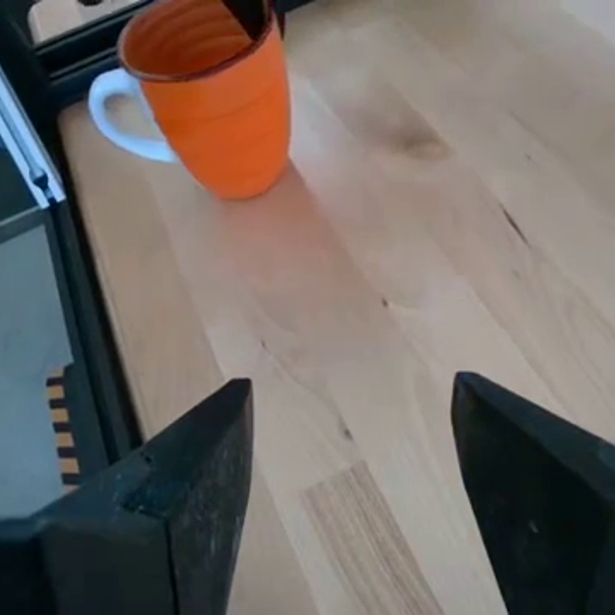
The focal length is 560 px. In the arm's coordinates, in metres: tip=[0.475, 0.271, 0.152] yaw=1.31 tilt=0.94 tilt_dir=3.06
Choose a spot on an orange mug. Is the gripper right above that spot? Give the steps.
Orange mug: at (214, 99)
Where the gripper would land: (417, 540)
Gap right in the image ≈ -0.075 m
Gap up in the image ≈ 0.203 m
Image right, in the arm's axes = (cos(yaw), sin(yaw)) = (cos(1.31), sin(1.31)) = (0.258, 0.966)
Image up, in the arm's axes = (-sin(yaw), cos(yaw)) = (-0.966, 0.258)
Move = gap right * image right + gap up * image up = -0.075 * (0.258, 0.966) + 0.203 * (-0.966, 0.258) = (-0.215, -0.020) m
New position = tip + move = (0.475, 0.271) + (-0.215, -0.020) = (0.260, 0.251) m
Length of the move = sqrt((-0.215)^2 + (-0.020)^2) = 0.216 m
Lined up (within 0.02 m)? 0.216 >= 0.02, so no
